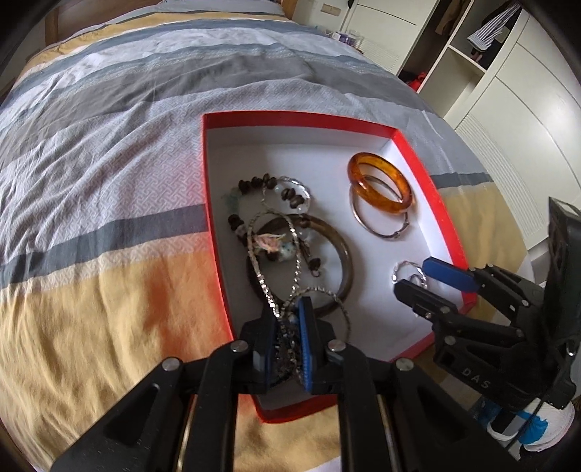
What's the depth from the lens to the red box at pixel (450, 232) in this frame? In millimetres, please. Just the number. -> 171
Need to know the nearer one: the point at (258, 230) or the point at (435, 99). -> point at (258, 230)
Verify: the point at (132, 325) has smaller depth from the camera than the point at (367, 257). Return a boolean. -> true
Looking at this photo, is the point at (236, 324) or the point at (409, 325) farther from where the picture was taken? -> point at (409, 325)
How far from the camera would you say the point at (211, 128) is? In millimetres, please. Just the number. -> 151
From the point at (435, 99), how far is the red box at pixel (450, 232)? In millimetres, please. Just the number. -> 1579
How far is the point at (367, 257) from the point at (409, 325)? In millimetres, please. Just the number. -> 70
